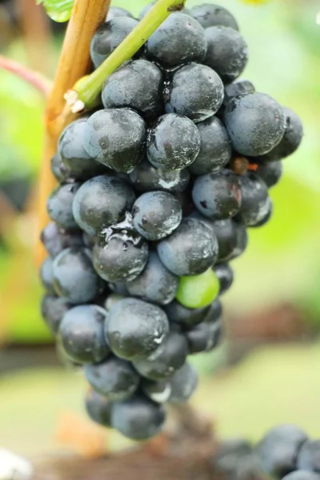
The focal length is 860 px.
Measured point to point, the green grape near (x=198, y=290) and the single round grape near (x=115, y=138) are 46 millimetres apart.
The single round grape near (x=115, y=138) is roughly 15 millimetres across.
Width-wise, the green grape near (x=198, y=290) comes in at 11 millimetres.
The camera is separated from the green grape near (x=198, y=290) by 214 millimetres.
